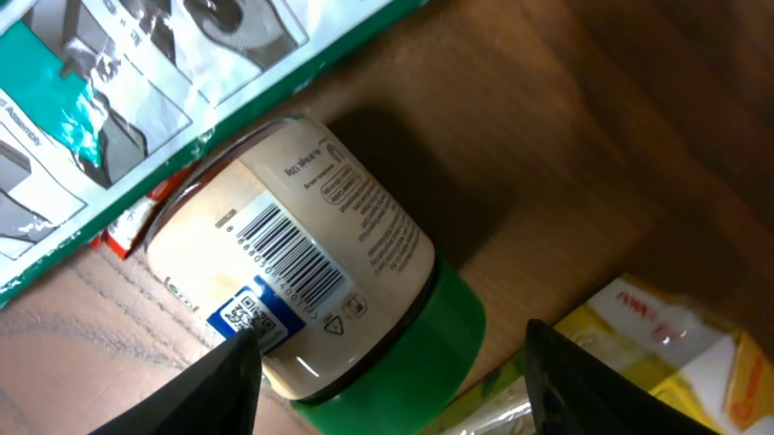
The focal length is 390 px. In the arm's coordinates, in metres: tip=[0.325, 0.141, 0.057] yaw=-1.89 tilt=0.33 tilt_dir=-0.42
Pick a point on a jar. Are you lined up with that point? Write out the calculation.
Jar: pixel (292, 253)
Spot straight below the gripper: (382, 351)
Offset right in the picture ≈ -0.022 m
Offset up in the picture ≈ 0.025 m
Picture right, in the arm's axes = (cos(yaw), sin(yaw)) = (cos(-1.89), sin(-1.89)) = (-0.314, -0.949)
Picture up, in the arm's axes = (-sin(yaw), cos(yaw)) = (0.949, -0.314)
Move = offset right × picture right + offset up × picture up = -0.022 × (-0.314, -0.949) + 0.025 × (0.949, -0.314) = (0.031, 0.013) m
New position = tip + move = (0.325, 0.141) + (0.031, 0.013) = (0.356, 0.154) m
Distance to move = √(0.031² + 0.013²) = 0.034 m
Lined up (within 0.02 m)? 0.034 ≥ 0.02, so no
